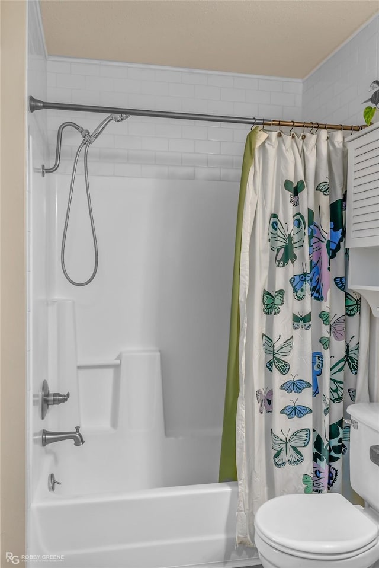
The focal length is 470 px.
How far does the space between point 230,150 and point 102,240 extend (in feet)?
3.14

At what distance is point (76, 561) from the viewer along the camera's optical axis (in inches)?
74.6

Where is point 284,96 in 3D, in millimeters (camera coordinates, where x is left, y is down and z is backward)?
(-597, -1176, -2949)

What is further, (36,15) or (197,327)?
(197,327)

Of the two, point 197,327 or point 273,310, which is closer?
point 273,310

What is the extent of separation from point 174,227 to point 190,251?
17 cm

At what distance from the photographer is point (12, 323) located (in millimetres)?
1565

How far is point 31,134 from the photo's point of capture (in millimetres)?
1738

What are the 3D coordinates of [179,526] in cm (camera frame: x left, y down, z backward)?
(4, 102, -197)

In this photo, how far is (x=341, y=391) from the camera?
2227 mm

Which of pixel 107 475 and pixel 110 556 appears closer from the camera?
pixel 110 556

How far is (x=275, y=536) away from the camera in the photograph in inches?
65.1

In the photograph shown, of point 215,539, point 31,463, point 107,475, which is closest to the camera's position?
point 31,463

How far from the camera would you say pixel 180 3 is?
6.89 ft

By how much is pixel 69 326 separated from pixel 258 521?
142 cm

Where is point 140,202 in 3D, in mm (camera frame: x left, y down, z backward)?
(291, -479, -2764)

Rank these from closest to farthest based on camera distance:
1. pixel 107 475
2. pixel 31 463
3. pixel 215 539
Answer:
pixel 31 463
pixel 215 539
pixel 107 475

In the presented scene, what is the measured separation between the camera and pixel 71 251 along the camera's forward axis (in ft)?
8.81

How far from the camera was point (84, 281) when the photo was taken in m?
2.70

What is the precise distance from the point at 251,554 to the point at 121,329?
133 centimetres

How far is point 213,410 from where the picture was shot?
112 inches

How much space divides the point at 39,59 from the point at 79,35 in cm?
39

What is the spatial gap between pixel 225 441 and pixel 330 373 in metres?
0.58
